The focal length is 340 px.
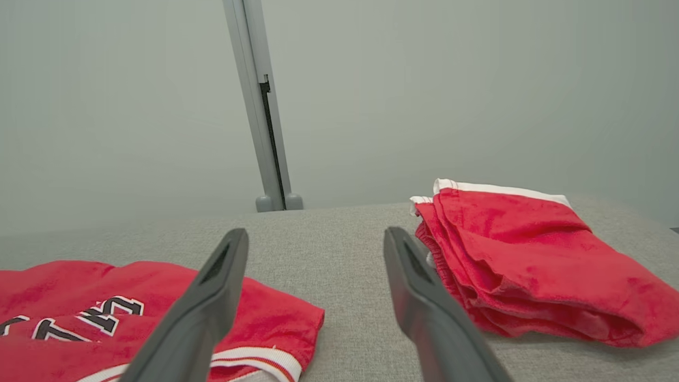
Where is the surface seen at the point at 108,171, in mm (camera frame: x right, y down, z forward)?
(-540, -45, 735)

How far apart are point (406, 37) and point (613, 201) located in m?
0.412

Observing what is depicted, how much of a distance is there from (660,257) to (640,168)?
0.565 m

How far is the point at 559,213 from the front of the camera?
309 millimetres

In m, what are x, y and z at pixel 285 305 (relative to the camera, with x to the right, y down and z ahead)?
(-0.039, 0.081, 0.239)

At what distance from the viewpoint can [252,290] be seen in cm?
24.9

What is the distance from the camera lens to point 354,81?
65.7cm

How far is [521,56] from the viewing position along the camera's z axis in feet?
2.099

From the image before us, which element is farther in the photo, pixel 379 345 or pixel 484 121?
pixel 484 121

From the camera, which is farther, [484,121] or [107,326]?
[484,121]

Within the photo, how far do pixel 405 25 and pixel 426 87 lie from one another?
0.402 feet

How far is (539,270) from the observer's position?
9.13 inches

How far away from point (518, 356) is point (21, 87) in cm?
96.3

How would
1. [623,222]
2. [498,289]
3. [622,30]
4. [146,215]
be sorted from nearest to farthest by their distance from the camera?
[498,289] < [623,222] < [622,30] < [146,215]

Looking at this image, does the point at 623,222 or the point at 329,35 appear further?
the point at 329,35

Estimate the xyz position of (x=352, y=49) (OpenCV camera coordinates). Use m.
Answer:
(0.024, -0.268, 0.631)

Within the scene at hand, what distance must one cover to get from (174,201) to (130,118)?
21.2 centimetres

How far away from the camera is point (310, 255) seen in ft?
1.111

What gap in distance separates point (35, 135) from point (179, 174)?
13.54 inches

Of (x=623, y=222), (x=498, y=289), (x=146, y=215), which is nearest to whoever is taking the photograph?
(x=498, y=289)

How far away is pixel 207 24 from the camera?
608 mm

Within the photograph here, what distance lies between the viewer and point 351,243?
35.6cm

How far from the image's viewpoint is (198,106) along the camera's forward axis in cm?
67.3
